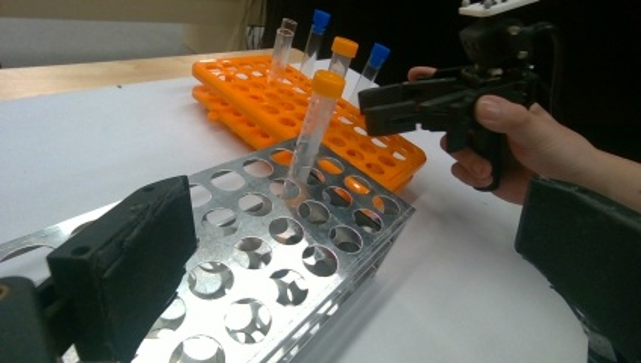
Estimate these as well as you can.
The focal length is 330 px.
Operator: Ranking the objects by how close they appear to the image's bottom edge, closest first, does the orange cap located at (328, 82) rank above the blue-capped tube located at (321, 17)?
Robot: yes
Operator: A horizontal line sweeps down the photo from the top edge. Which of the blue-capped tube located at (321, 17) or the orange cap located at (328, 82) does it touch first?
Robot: the blue-capped tube
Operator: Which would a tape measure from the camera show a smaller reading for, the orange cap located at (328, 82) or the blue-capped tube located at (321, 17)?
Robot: the orange cap
